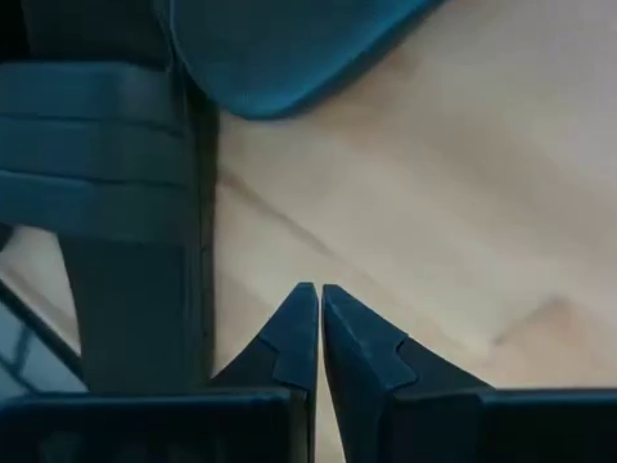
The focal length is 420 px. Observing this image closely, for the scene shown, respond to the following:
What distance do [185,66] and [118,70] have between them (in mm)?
28

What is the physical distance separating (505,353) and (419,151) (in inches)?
3.69

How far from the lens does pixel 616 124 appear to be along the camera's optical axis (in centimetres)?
14.6

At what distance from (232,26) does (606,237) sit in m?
0.162

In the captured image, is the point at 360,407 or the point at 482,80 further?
the point at 482,80

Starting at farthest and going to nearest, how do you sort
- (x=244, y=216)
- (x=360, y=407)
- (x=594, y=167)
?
(x=244, y=216), (x=594, y=167), (x=360, y=407)

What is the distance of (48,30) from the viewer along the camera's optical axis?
0.649 ft

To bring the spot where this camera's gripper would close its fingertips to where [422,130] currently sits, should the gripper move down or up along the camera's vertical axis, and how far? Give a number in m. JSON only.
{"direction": "up", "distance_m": 0.059}

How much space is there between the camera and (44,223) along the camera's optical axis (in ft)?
0.610

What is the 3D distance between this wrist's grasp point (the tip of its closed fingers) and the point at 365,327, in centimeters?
3.1

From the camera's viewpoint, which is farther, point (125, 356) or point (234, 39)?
point (125, 356)

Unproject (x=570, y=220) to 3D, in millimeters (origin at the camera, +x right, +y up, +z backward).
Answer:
(98, 4, -160)

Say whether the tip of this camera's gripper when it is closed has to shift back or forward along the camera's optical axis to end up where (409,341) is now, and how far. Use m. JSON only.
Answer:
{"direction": "back", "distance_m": 0.035}

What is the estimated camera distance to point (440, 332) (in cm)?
19.0

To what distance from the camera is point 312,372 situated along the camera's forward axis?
0.064 meters

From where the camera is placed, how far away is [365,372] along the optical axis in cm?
7.0

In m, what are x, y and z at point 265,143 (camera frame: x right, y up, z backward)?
(-0.020, 0.041, -0.195)

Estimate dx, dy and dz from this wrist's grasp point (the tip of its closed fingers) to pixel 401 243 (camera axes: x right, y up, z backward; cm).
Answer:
(3.5, 1.4, -7.6)

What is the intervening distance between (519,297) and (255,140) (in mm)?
134

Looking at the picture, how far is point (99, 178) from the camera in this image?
174 millimetres

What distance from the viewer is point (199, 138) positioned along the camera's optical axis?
0.634ft

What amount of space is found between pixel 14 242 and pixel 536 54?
1.094ft

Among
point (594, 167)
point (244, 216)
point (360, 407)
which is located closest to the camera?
point (360, 407)

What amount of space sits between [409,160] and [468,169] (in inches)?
0.91

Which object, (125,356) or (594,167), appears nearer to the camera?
(594,167)

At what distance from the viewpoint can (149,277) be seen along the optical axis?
0.212 metres

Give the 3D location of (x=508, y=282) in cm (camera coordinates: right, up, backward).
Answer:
(8.2, -2.1, -17.4)
